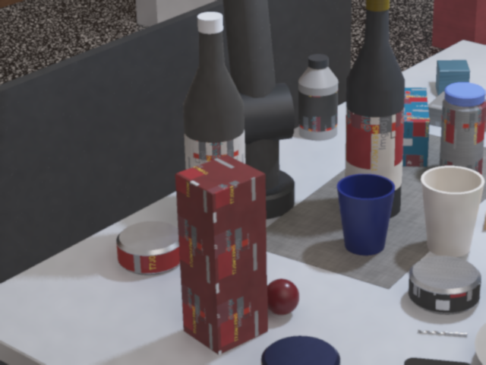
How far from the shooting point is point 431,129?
195.8cm

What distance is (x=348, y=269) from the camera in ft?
5.20

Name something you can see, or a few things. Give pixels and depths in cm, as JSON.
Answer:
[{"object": "box", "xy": [222, 252], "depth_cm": 137.2}]

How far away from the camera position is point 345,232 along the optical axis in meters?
1.61

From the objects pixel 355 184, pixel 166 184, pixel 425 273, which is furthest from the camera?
pixel 166 184

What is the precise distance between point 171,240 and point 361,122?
0.29 m

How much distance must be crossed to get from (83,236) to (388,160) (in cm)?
60.4

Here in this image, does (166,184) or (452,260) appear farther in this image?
(166,184)

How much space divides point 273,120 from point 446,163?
27.9 centimetres

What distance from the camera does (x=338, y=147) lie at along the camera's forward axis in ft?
6.26

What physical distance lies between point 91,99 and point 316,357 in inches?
30.15

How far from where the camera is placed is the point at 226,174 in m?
1.37

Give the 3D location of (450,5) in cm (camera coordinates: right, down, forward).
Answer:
(73.9, -62.8, 453.4)

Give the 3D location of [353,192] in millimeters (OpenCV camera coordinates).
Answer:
(142, 13, 1634)

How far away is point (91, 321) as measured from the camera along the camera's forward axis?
4.900 feet

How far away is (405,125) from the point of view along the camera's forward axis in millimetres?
1813

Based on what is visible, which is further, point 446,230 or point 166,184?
point 166,184

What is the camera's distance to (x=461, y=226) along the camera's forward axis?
158.0 cm
